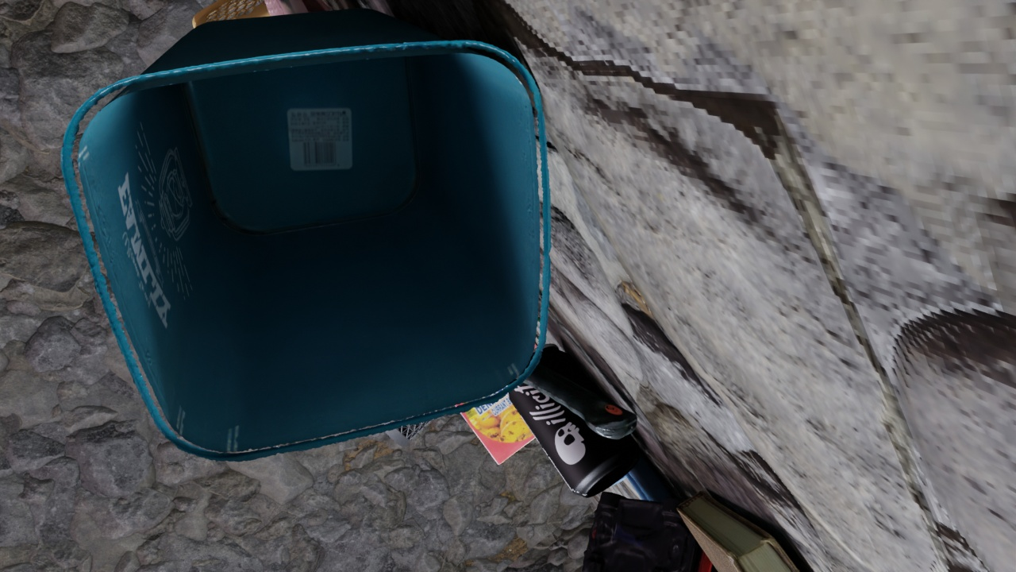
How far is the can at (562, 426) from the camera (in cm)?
74.7
